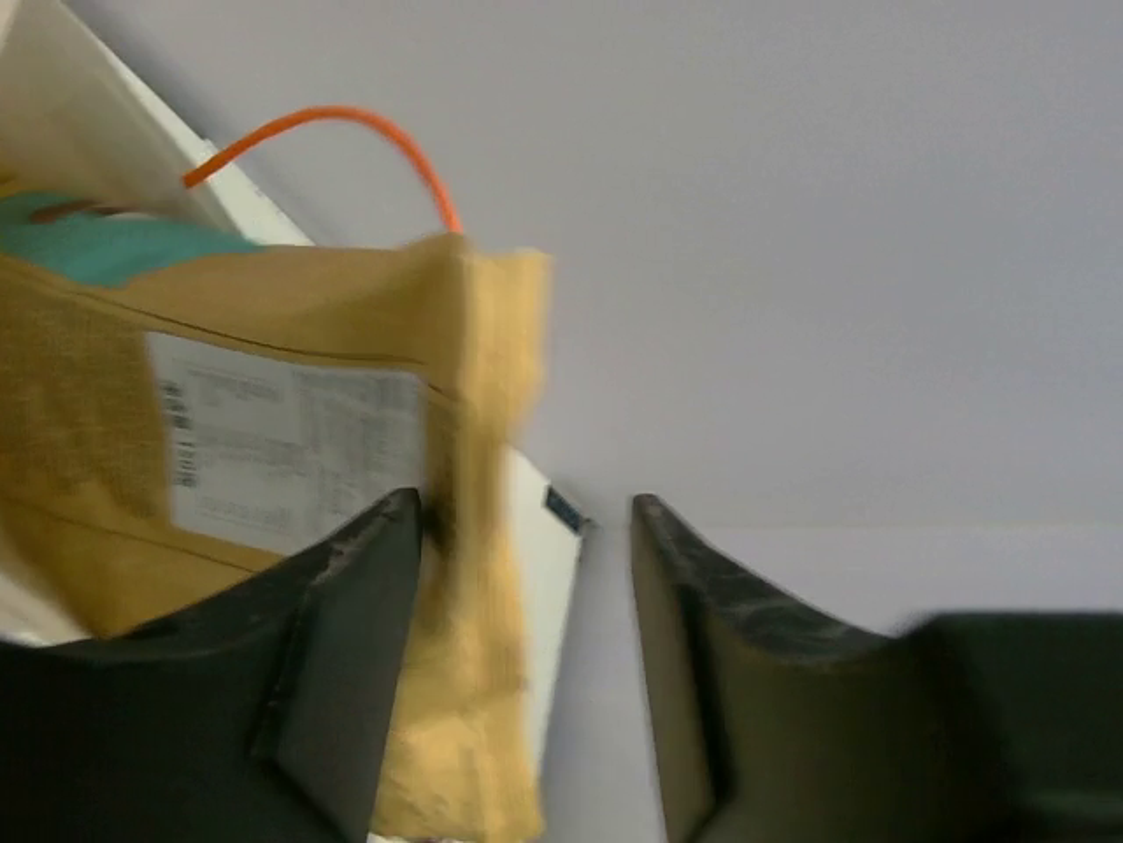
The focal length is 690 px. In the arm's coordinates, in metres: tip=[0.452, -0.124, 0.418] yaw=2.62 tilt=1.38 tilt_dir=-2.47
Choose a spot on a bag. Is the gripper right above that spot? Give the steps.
Bag: at (220, 394)
Spot straight below the gripper: (270, 526)
Error right in the picture: about -0.021 m
Error up in the picture: about 0.032 m
Picture right, in the arm's axes = (cos(yaw), sin(yaw)) = (cos(2.62), sin(2.62)) = (-0.867, 0.498)
Picture up, in the arm's axes = (-sin(yaw), cos(yaw)) = (-0.498, -0.867)
Move = error right * picture right + error up * picture up = -0.021 * (-0.867, 0.498) + 0.032 * (-0.498, -0.867) = (0.002, -0.038) m
New position = tip + move = (0.452, -0.124) + (0.002, -0.038) = (0.454, -0.162) m
Distance to move = sqrt(0.002^2 + (-0.038)^2) = 0.038 m
Lined up (within 0.02 m)? 0.038 >= 0.02, so no
